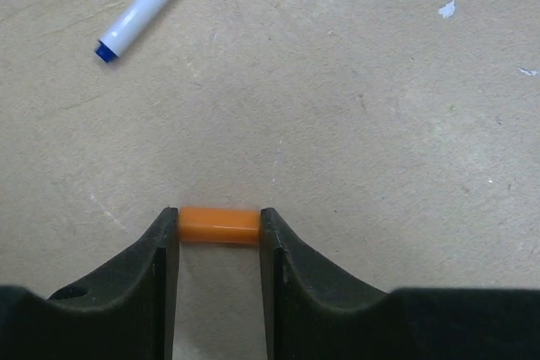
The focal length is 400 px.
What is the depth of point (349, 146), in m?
0.150
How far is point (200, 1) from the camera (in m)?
0.158
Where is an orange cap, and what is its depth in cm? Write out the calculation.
Pixel: (207, 224)
Endpoints: (218, 242), (219, 208)
Span in the image = √((219 − 218)² + (242 − 208)²) = 34 px
Actual span ≈ 1.2 cm
Distance = focal length × actual span / span in the image = 400 × 1.2 / 34 = 14.1 cm
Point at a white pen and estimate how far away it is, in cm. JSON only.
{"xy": [118, 37], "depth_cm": 15.9}
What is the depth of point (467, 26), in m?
0.147
